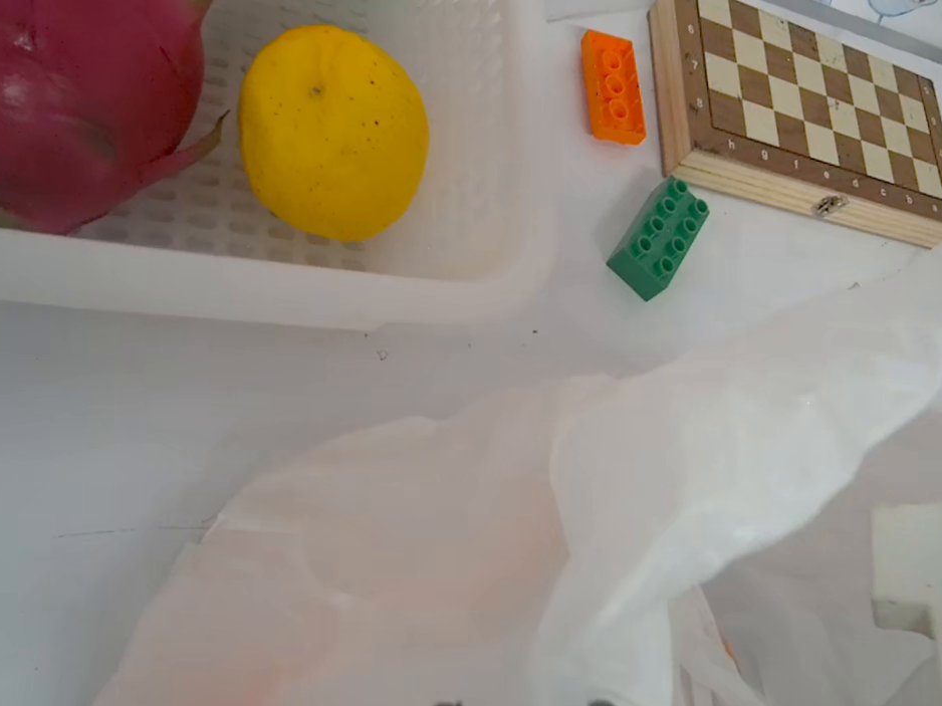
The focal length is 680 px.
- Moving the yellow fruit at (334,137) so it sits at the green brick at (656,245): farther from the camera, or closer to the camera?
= farther
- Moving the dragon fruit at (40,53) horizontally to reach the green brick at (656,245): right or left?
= right
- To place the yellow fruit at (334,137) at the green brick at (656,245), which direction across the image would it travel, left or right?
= right
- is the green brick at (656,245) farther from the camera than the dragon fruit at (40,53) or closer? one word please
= farther
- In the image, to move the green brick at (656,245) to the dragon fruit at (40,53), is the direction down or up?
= up
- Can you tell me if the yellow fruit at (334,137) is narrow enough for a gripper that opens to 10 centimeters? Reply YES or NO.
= YES
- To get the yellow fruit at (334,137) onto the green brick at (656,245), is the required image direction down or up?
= down
